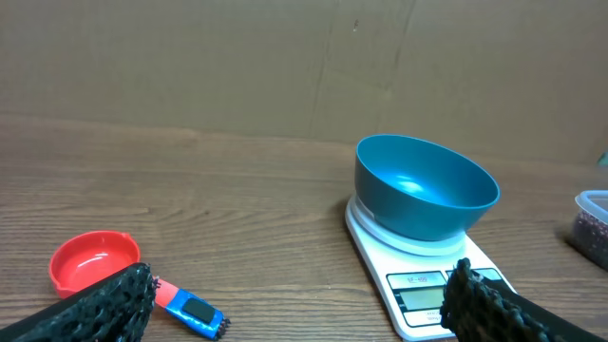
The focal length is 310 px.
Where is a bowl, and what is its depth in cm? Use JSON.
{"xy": [427, 191], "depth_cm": 43.3}
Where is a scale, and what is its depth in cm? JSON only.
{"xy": [410, 264], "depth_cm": 32.9}
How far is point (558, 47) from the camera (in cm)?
64.2
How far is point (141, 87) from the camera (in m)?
0.534
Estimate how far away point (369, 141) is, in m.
0.405
